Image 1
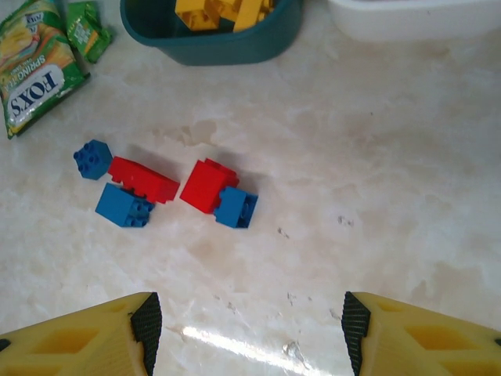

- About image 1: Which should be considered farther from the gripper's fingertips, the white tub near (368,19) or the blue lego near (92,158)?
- The blue lego.
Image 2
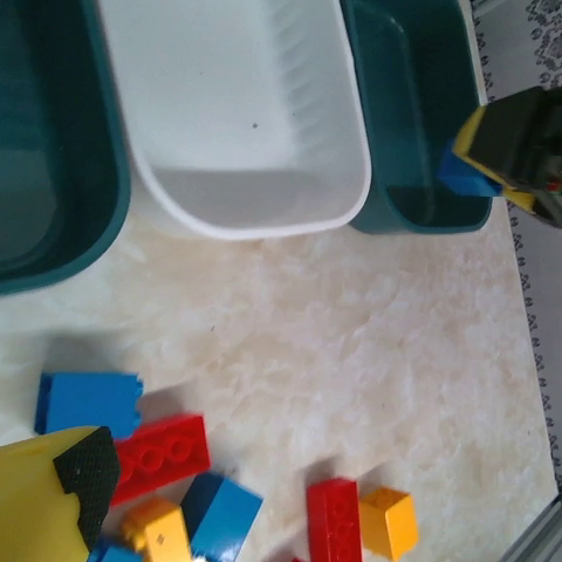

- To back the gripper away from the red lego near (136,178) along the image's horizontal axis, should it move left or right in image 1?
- Right.
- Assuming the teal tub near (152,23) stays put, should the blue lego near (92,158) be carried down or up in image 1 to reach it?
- Up.
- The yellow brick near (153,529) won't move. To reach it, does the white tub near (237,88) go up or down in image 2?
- Down.
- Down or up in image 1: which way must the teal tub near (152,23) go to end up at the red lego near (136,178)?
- Down.
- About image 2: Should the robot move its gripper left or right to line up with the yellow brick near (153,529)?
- Left.
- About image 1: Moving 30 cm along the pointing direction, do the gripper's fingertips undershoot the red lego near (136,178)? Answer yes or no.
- No.
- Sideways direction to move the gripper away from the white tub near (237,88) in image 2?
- Right.
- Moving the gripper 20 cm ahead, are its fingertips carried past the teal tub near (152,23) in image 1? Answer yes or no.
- No.
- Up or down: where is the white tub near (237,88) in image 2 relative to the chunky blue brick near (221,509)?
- Up.
